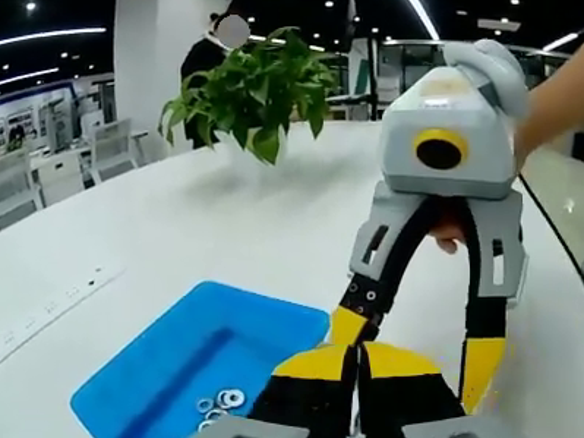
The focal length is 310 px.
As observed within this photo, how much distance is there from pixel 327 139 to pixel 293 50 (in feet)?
1.977

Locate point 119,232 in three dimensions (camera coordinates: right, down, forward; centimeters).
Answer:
(-32.9, 2.8, 51.8)

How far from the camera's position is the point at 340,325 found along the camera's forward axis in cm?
17.2

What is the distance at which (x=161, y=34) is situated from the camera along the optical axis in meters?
2.671

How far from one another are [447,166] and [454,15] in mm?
5991

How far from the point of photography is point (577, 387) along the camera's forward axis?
135mm

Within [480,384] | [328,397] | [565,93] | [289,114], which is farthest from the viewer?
[289,114]

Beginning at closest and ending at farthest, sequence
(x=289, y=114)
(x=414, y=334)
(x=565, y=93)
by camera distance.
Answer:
(x=565, y=93) < (x=414, y=334) < (x=289, y=114)

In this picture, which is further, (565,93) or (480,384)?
(565,93)

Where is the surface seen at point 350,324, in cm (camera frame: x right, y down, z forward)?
(3.2, 6.1, 17.0)

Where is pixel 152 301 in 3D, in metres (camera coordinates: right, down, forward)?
(-0.166, 0.095, 0.327)

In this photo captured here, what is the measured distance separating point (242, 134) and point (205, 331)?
0.433 metres

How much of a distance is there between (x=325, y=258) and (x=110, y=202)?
597mm

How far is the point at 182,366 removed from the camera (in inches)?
9.01

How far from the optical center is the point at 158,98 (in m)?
2.874

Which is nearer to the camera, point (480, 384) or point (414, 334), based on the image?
point (480, 384)

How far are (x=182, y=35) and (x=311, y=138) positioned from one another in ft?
8.873

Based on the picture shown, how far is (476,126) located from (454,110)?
0.013 metres

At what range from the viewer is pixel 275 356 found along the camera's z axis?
0.795 ft

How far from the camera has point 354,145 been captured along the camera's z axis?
106.7 cm

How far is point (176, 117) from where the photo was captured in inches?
23.33

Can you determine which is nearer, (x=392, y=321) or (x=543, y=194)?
(x=392, y=321)

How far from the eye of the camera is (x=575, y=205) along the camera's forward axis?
2216 millimetres
